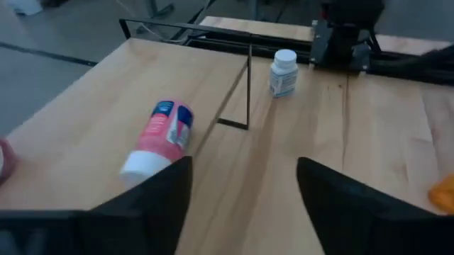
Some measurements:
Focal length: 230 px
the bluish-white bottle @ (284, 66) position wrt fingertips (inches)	3.6 right, 0.8 up, 13.4 forward
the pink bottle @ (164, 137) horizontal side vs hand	left
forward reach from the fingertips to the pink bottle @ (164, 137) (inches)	2.7
